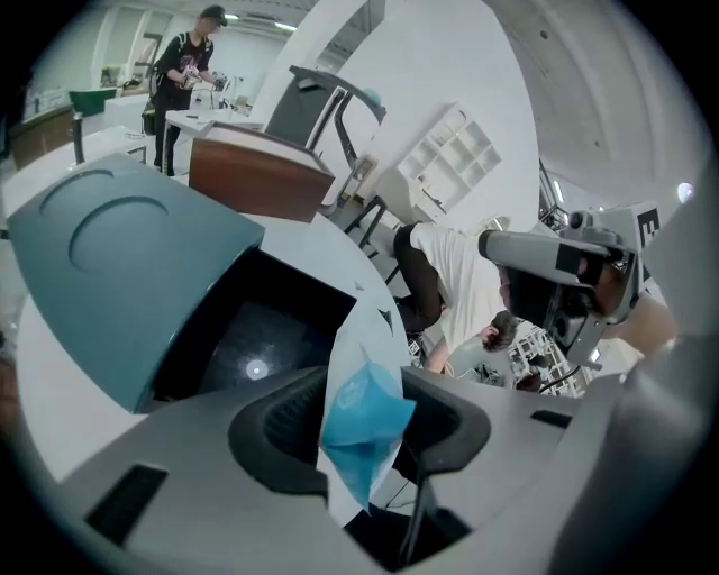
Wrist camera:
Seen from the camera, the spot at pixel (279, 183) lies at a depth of 22 cm.
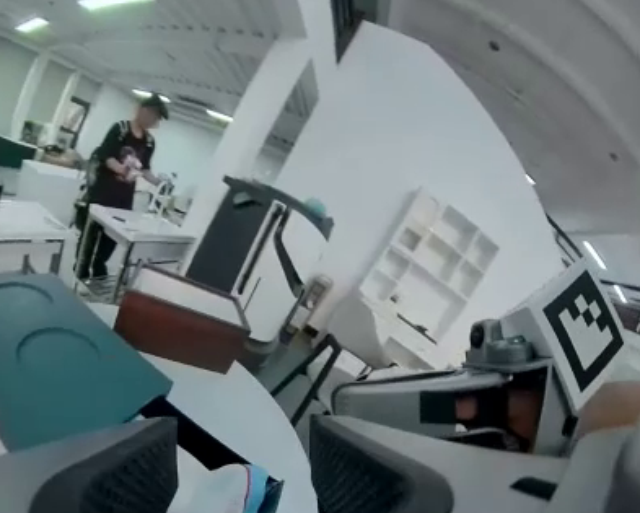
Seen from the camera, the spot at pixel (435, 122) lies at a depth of 288 cm.
